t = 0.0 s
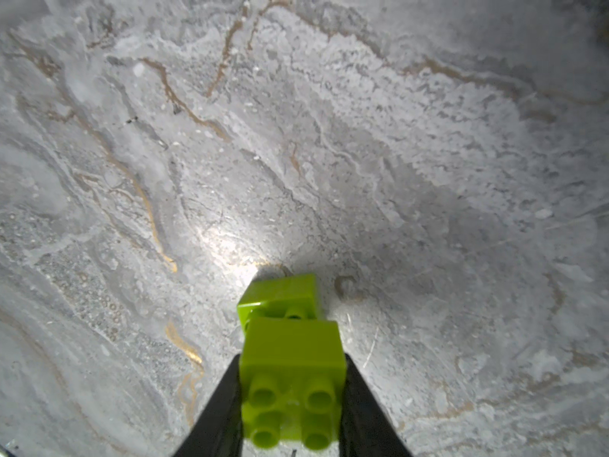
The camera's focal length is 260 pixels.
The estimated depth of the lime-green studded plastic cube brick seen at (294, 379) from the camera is 78 mm.
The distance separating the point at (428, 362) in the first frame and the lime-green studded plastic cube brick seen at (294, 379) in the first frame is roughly 72 mm.
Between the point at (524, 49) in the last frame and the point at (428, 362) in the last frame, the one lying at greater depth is the point at (428, 362) in the last frame.
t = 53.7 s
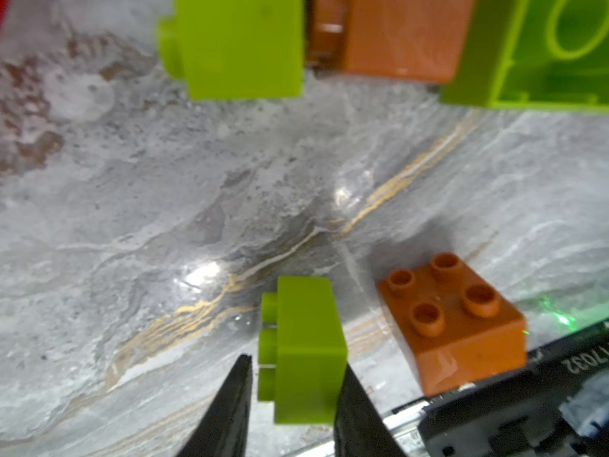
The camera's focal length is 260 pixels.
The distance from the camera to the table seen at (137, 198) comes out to 78 mm.
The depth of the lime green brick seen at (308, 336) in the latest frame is 75 mm.
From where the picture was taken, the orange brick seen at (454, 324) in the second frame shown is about 77 mm away.
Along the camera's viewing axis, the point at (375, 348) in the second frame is 117 mm out.
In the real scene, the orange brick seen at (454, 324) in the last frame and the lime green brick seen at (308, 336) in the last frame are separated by 43 mm, point to point.
